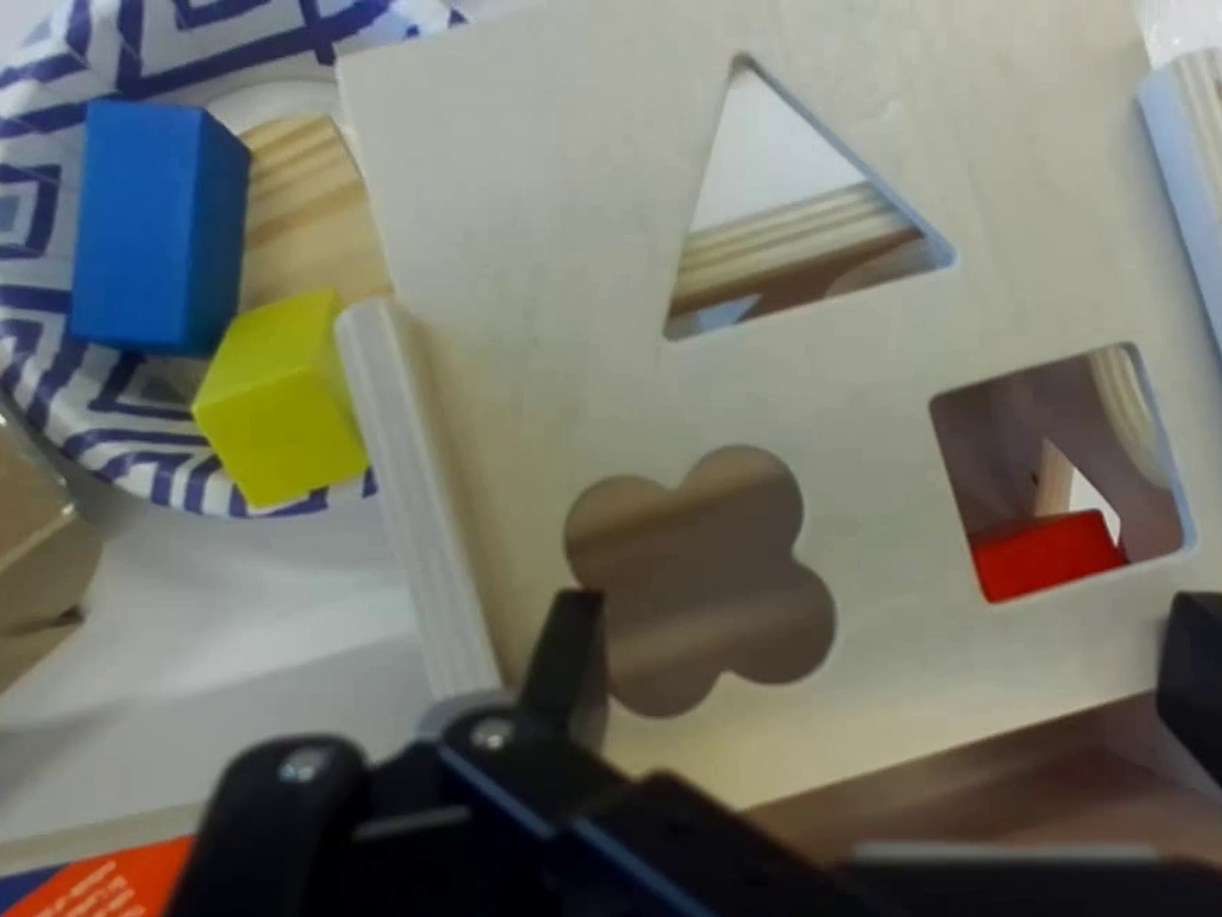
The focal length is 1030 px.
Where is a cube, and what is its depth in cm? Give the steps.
Location: (165, 162)
Edges: (151, 353), (170, 105)
Size in the image = sqrt((170 - 151)^2 + (353 - 105)^2) = 249 px
Physical size: about 6.1 cm
Distance = focal length * physical size / size in the image = 1030 * 6.1 / 249 = 25.2 cm
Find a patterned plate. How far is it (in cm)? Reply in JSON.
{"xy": [171, 51], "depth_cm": 27.4}
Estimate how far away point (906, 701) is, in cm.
16.1
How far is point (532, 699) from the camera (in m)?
0.12
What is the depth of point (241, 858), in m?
0.09
